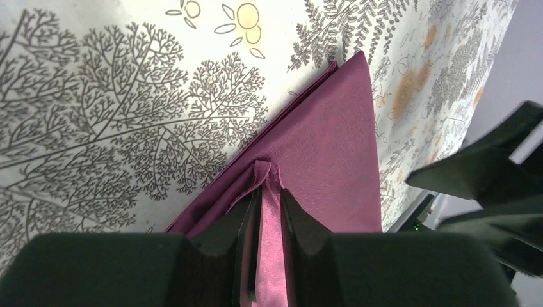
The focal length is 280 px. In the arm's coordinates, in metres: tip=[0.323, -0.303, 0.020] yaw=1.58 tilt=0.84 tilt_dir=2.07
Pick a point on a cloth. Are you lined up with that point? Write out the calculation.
Cloth: at (146, 83)
Going straight down, the gripper lands at: (268, 191)
Offset right in the picture ≈ -0.048 m
Offset up in the picture ≈ 0.065 m
Picture right, in the arm's axes = (cos(yaw), sin(yaw)) = (cos(1.58), sin(1.58)) = (-0.009, 1.000)
Picture up, in the arm's axes = (-sin(yaw), cos(yaw)) = (-1.000, -0.009)
Move = offset right × picture right + offset up × picture up = -0.048 × (-0.009, 1.000) + 0.065 × (-1.000, -0.009) = (-0.065, -0.049) m
Goal = tip + move = (0.323, -0.303) + (-0.065, -0.049) = (0.258, -0.352) m
Distance to move = √((-0.065)² + (-0.049)²) = 0.081 m
Lined up (within 0.02 m)? 0.081 ≥ 0.02, so no
